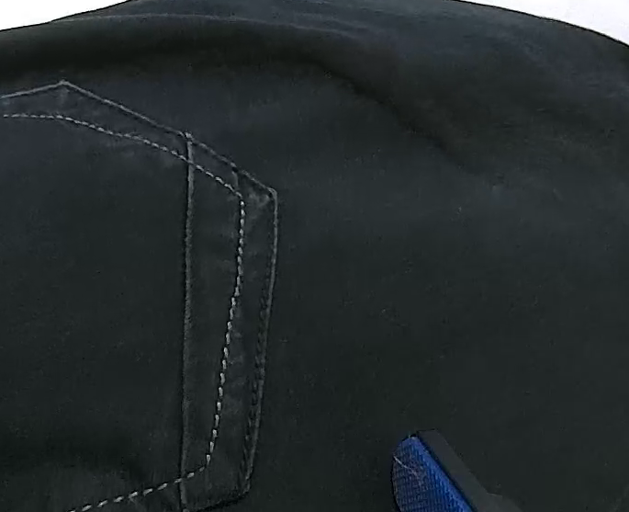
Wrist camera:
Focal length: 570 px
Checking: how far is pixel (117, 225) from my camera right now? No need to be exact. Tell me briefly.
Close to 13 centimetres.
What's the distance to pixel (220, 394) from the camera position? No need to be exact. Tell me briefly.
Close to 12 centimetres.
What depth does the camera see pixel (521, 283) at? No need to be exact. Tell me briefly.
It's about 16 centimetres away.
